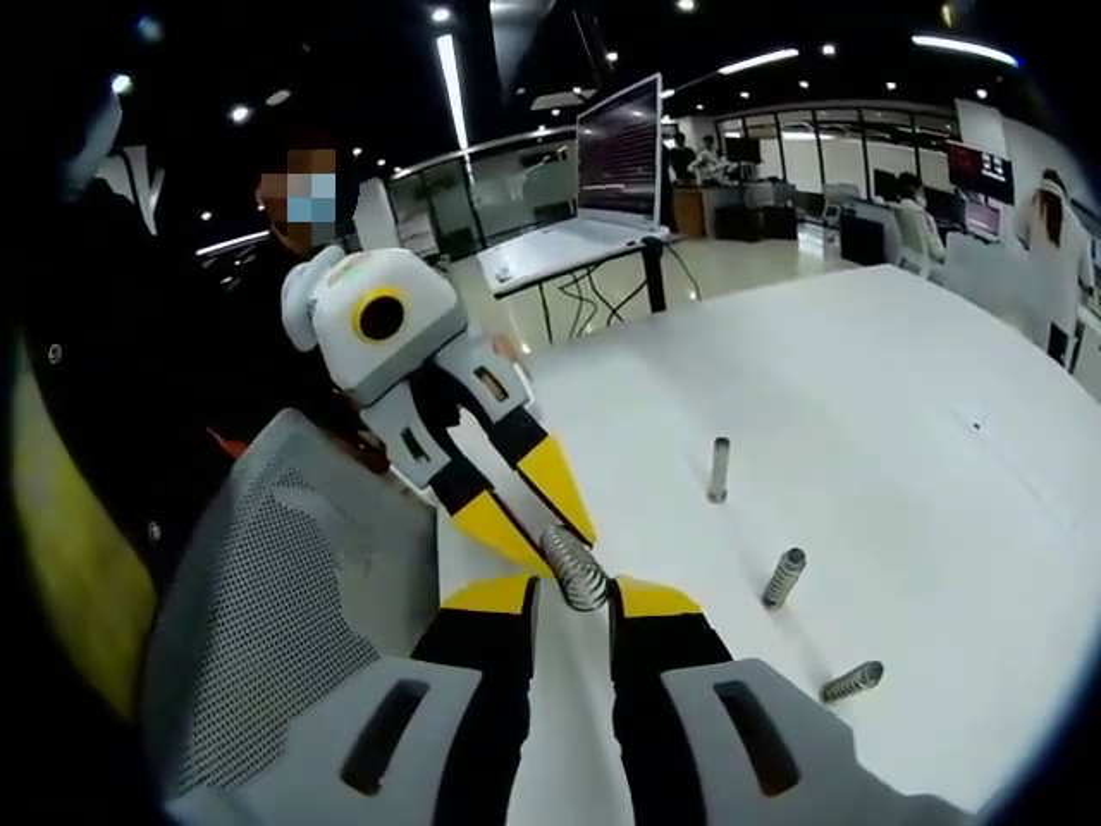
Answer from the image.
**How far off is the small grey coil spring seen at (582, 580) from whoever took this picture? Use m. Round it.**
Around 0.11m

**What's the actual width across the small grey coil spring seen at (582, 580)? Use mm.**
Around 15mm

